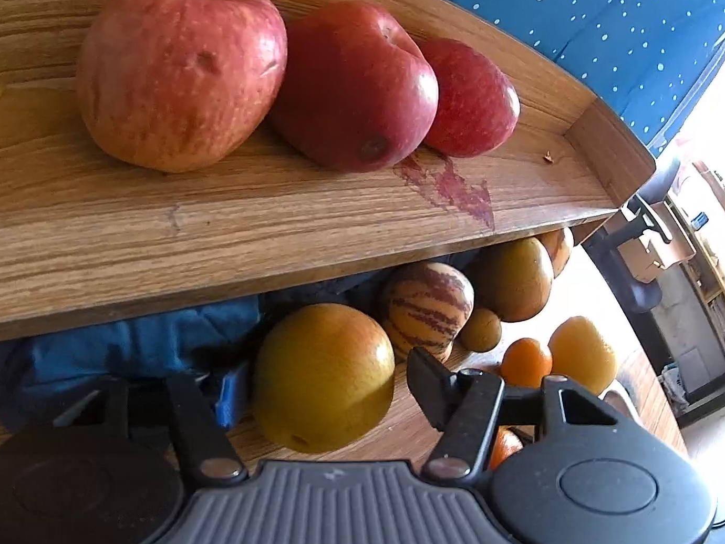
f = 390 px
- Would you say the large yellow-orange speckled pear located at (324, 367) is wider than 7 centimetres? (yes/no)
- No.
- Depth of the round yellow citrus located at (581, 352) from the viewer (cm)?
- The range from the camera to the round yellow citrus located at (581, 352) is 21.2 centimetres.
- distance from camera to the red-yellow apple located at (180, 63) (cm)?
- From the lens, the red-yellow apple located at (180, 63) is about 8.2 centimetres away.
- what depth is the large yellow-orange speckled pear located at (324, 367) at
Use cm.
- The camera is separated from the large yellow-orange speckled pear located at (324, 367) by 11.4 centimetres.
